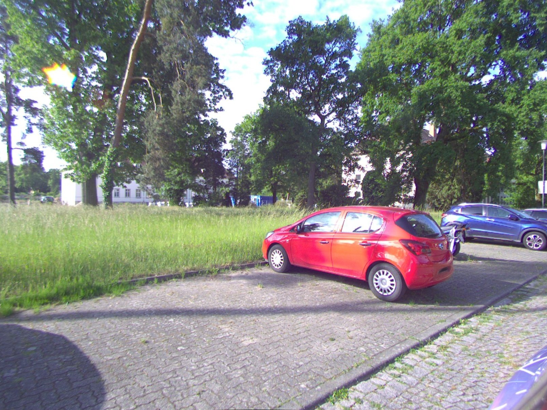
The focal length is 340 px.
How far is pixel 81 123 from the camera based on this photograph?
23630mm

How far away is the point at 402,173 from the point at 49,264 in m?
34.8

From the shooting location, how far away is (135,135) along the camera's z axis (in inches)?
965

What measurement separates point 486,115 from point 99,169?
1289 inches

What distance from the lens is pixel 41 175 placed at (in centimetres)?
3589

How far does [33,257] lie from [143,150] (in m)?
20.3

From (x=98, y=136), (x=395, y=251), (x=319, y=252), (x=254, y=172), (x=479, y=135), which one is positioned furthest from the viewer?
(x=254, y=172)

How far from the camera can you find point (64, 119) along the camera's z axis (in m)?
24.2

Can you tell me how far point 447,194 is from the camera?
163 feet

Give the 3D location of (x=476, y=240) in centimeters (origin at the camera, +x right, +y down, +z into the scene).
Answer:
(858, 143, 1483)

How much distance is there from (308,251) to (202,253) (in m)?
2.52

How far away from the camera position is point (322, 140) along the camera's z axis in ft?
110

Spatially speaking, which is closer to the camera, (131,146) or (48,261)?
(48,261)

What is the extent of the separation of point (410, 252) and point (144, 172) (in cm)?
1957

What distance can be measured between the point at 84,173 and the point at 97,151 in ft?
7.02

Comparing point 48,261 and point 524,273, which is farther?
point 524,273

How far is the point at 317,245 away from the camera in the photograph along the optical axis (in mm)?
6618

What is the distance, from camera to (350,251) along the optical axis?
6.07 metres

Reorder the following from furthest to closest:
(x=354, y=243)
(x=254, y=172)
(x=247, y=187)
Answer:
(x=254, y=172), (x=247, y=187), (x=354, y=243)

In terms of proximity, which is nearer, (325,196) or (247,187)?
(325,196)

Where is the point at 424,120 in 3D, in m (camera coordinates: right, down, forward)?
(17.98, -9.76, 41.28)

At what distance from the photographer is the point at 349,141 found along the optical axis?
29.2 metres

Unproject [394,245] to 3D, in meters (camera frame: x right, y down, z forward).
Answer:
(1.94, 0.63, 5.55)
